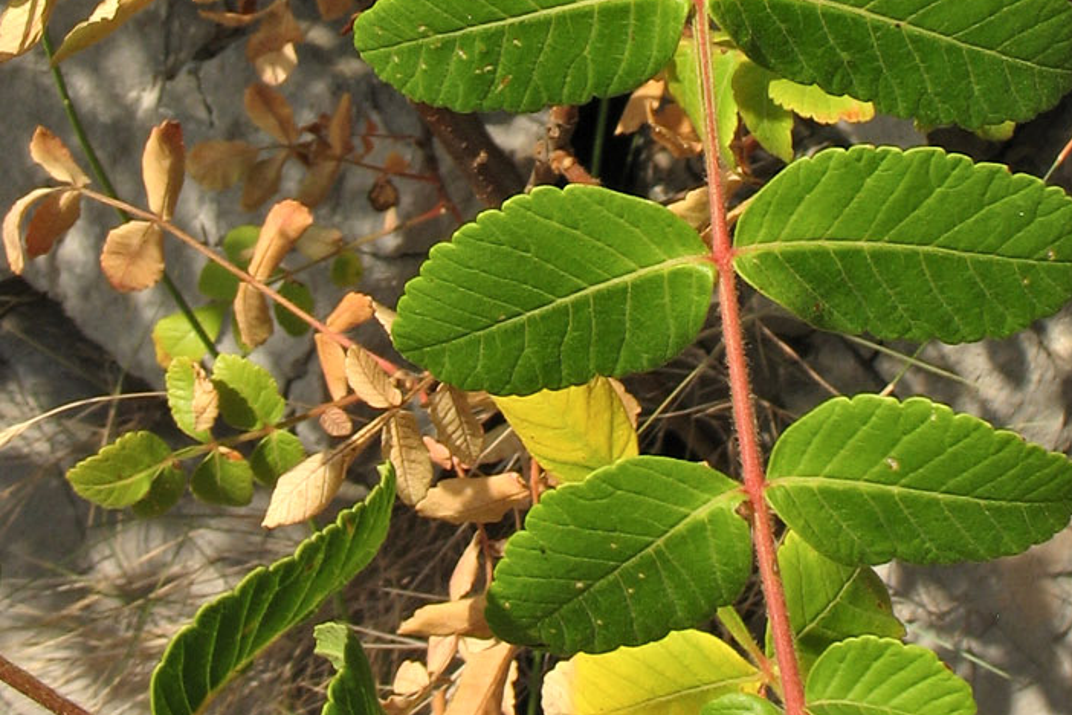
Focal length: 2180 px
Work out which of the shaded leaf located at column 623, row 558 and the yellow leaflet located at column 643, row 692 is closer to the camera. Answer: the shaded leaf
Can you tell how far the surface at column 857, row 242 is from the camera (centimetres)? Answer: 23.5 centimetres
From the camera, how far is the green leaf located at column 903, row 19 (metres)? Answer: 0.235 metres
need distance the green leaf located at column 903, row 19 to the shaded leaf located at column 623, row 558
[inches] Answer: 2.6 inches
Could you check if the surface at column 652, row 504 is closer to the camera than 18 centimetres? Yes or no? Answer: no
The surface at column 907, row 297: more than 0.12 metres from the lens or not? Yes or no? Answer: yes
